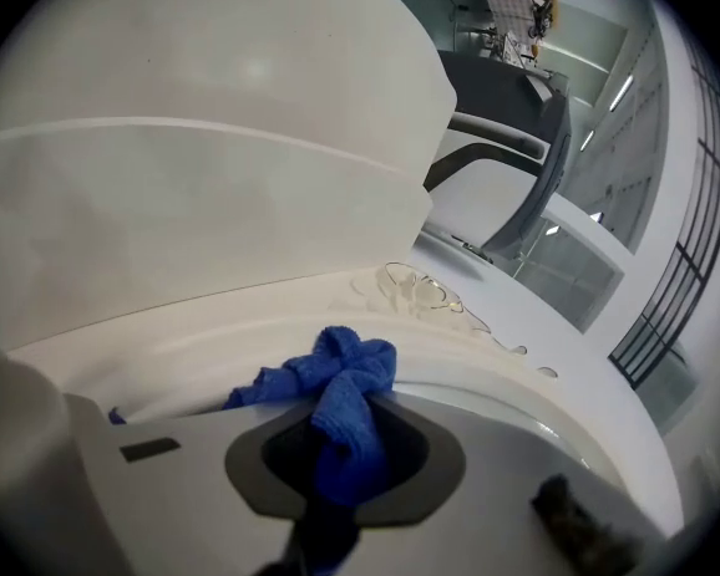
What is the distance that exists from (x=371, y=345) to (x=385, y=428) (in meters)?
0.05

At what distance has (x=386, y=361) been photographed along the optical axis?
10.6 cm

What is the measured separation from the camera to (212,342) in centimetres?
9.6

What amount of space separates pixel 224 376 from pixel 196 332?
0.04 metres

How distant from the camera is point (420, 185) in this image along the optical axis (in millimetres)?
275

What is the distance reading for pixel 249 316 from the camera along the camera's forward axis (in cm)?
12.5

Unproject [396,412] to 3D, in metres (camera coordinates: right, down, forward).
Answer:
(0.017, 0.055, 0.074)

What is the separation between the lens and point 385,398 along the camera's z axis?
0.09 m

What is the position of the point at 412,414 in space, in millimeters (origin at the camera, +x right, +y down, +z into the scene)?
(24, 55, 71)

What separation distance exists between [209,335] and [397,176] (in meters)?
0.26

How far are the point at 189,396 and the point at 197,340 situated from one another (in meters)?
0.04

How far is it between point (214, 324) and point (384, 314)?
0.14 metres

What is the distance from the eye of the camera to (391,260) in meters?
0.33

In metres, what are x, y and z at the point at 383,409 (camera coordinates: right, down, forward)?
(0.011, 0.057, 0.079)

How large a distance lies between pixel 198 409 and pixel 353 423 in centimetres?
8.2

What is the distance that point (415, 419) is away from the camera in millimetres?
68

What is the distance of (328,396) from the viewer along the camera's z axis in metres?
0.08

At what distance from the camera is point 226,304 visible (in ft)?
0.41
